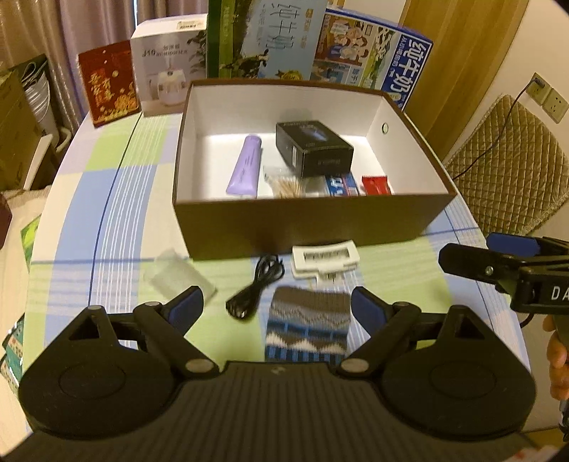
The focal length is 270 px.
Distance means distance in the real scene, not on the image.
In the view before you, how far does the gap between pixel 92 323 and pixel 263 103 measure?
1.355ft

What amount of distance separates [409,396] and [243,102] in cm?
43.8

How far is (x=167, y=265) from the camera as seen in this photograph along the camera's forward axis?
1.032ft

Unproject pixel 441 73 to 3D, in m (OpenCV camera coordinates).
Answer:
(0.508, -0.472, 0.605)

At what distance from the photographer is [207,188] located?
0.386 m

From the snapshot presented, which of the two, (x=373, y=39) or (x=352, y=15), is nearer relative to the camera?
(x=352, y=15)

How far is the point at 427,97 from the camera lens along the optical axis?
2.256 feet

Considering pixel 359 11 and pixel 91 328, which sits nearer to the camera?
pixel 91 328

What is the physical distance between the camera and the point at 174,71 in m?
0.397

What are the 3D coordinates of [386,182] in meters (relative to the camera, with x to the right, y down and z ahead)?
(0.179, -0.071, 0.409)

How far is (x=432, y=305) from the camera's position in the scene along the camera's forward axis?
1.081ft

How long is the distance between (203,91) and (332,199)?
10.90 inches

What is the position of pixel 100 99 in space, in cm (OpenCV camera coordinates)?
(-34.5, -24.6, 38.8)

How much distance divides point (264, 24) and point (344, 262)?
0.404 metres

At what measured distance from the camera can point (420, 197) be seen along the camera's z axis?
0.279m

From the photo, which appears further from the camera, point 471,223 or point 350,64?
point 350,64

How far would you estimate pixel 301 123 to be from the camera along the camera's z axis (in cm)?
42.5

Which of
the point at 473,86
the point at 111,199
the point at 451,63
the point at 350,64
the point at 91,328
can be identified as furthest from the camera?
the point at 473,86

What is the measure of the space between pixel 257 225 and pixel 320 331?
13.4cm

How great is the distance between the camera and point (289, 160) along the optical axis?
0.396 m

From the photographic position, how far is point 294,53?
42.0 cm

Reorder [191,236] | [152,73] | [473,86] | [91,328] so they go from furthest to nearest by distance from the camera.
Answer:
[473,86] > [152,73] > [191,236] > [91,328]

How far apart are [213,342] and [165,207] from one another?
0.662 ft
